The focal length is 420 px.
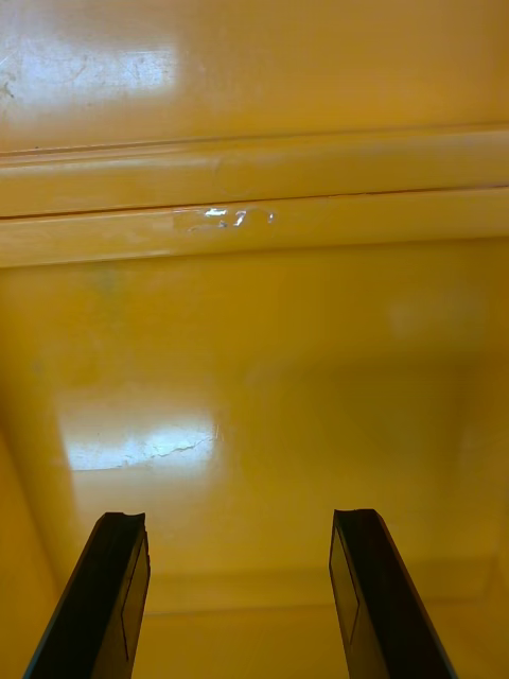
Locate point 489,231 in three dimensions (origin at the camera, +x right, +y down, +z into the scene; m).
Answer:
(0.078, -0.031, 0.131)

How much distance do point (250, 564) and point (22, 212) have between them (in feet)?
0.84

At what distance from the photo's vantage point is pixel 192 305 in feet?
0.69

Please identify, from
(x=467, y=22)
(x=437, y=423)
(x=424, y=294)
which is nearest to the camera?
(x=467, y=22)

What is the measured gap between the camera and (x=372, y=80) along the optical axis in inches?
6.71

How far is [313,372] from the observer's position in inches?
8.77

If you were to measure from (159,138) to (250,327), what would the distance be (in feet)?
0.32

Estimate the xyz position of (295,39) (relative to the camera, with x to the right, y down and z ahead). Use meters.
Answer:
(0.020, -0.116, 0.165)

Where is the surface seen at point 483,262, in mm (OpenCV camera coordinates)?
(115, -32, 200)

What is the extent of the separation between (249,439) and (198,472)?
3.9cm

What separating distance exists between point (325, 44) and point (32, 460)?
0.26 metres

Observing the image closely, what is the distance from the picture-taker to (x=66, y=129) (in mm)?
178

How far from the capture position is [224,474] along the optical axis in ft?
0.82

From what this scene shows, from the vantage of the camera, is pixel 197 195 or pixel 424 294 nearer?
pixel 197 195

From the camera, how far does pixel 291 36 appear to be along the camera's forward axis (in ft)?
0.54

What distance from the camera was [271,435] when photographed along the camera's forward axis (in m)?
0.24

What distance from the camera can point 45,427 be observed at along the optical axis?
0.780ft

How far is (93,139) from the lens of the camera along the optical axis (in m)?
0.18

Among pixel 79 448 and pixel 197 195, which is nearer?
pixel 197 195

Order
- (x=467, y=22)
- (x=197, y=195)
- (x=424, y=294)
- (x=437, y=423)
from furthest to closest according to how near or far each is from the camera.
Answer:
(x=437, y=423)
(x=424, y=294)
(x=467, y=22)
(x=197, y=195)

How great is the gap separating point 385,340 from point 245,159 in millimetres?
131

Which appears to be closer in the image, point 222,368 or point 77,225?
point 77,225
